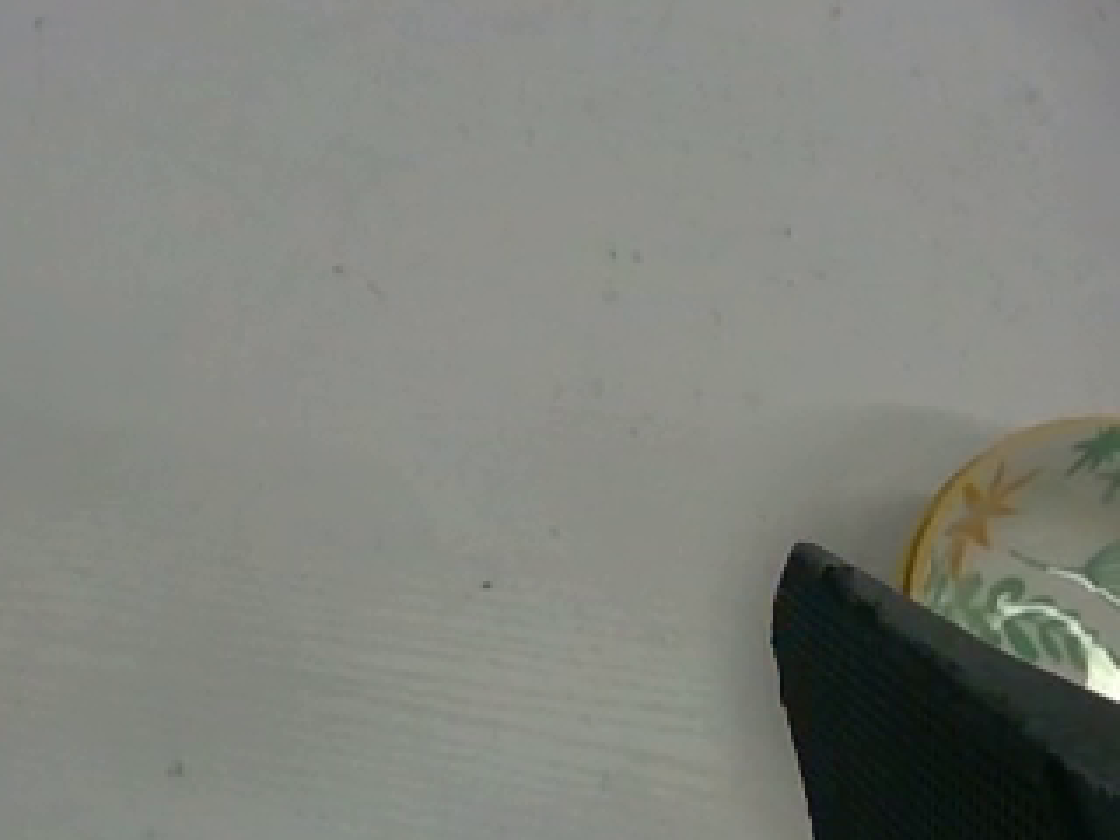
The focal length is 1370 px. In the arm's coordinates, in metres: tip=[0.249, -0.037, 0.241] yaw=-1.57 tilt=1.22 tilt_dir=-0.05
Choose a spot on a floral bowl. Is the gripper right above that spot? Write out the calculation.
Floral bowl: pixel (1111, 547)
Where the gripper would land: (265, 829)
Error right in the picture ≈ 0.236 m
Error up in the picture ≈ 0.076 m
Picture right, in the arm's axes = (cos(yaw), sin(yaw)) = (cos(-1.57), sin(-1.57)) = (0.001, -1.000)
Picture up, in the arm's axes = (-sin(yaw), cos(yaw)) = (1.000, 0.001)
Move = error right × picture right + error up × picture up = 0.236 × (0.001, -1.000) + 0.076 × (1.000, 0.001) = (0.076, -0.236) m
Goal = tip + move = (0.249, -0.037) + (0.076, -0.236) = (0.325, -0.273) m
Distance to move = √(0.076² + (-0.236)²) = 0.248 m
Lined up (within 0.02 m)? 0.248 ≥ 0.02, so no
